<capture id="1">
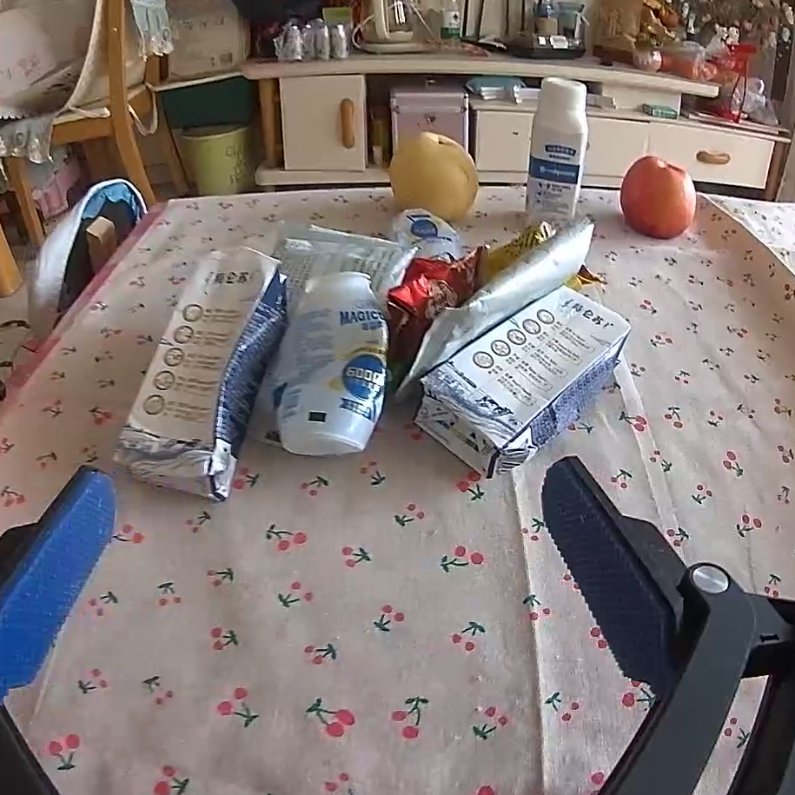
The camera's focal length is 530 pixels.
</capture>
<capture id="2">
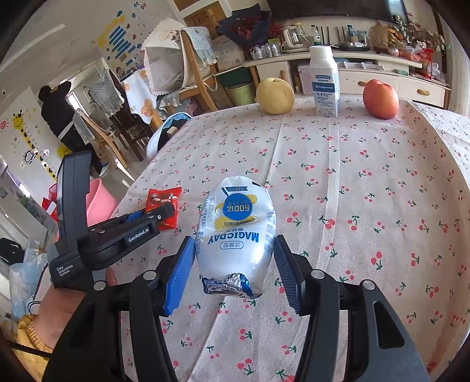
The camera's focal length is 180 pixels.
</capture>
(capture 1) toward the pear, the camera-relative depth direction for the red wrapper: farther
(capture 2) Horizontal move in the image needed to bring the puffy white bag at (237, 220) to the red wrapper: left.
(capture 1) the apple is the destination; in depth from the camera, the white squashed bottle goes farther
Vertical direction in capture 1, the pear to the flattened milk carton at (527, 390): down.
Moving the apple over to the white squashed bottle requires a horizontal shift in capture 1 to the left.
